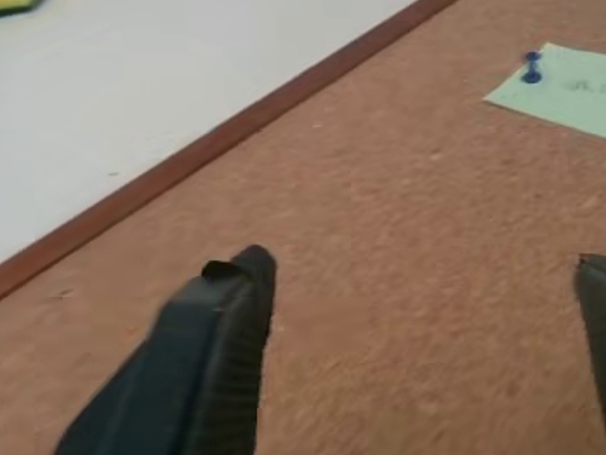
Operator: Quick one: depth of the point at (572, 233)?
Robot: ~20.5 cm
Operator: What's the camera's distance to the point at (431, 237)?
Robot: ~22.0 cm
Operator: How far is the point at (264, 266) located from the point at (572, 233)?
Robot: ~12.8 cm
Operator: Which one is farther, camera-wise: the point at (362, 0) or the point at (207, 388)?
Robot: the point at (362, 0)
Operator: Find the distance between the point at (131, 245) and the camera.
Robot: ~25.8 cm
